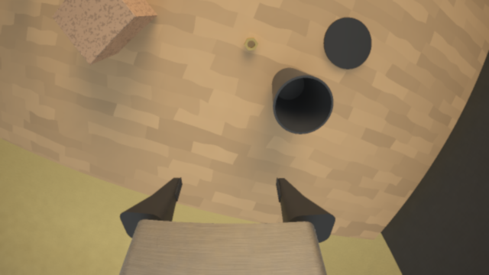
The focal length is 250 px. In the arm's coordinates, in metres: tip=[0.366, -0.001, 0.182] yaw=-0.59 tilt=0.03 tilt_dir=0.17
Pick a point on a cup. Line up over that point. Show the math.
Cup: pixel (300, 101)
Going straight down, the gripper lands at: (232, 84)
Gap right in the picture ~ 0.113 m
Gap up in the picture ~ -0.021 m
Picture right, in the arm's axes = (cos(yaw), sin(yaw)) = (cos(-0.59), sin(-0.59)) = (0.831, -0.556)
Picture up, in the arm's axes = (-sin(yaw), cos(yaw)) = (0.556, 0.831)
Move = gap right * picture right + gap up * picture up = 0.113 * (0.831, -0.556) + (-0.021) * (0.556, 0.831) = (0.082, -0.080) m
Target = tip + move = (0.366, -0.001) + (0.082, -0.080) = (0.448, -0.081) m
Length of the move = sqrt(0.082**2 + (-0.080)**2) = 0.115 m
Already lined up (within 0.02 m)? 0.115 >= 0.02, so no
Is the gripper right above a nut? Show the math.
Nut: pixel (253, 47)
Going straight down, the gripper lands at: (232, 84)
Gap right in the picture ~ 0.034 m
Gap up in the picture ~ 0.065 m
Picture right, in the arm's axes = (cos(yaw), sin(yaw)) = (cos(-0.59), sin(-0.59)) = (0.831, -0.556)
Picture up, in the arm's axes = (-sin(yaw), cos(yaw)) = (0.556, 0.831)
Move = gap right * picture right + gap up * picture up = 0.034 * (0.831, -0.556) + 0.065 * (0.556, 0.831) = (0.064, 0.035) m
Target = tip + move = (0.366, -0.001) + (0.064, 0.035) = (0.430, 0.034) m
Length of the move = sqrt(0.064**2 + 0.035**2) = 0.073 m
Lined up (within 0.02 m)? 0.073 >= 0.02, so no
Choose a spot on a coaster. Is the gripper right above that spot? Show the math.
Coaster: pixel (348, 43)
Going straight down, the gripper lands at: (232, 84)
Gap right in the picture ~ 0.195 m
Gap up in the picture ~ 0.080 m
Picture right, in the arm's axes = (cos(yaw), sin(yaw)) = (cos(-0.59), sin(-0.59)) = (0.831, -0.556)
Picture up, in the arm's axes = (-sin(yaw), cos(yaw)) = (0.556, 0.831)
Move = gap right * picture right + gap up * picture up = 0.195 * (0.831, -0.556) + 0.080 * (0.556, 0.831) = (0.207, -0.042) m
Target = tip + move = (0.366, -0.001) + (0.207, -0.042) = (0.573, -0.043) m
Length of the move = sqrt(0.207**2 + (-0.042)**2) = 0.211 m
Lined up (within 0.02 m)? 0.211 >= 0.02, so no
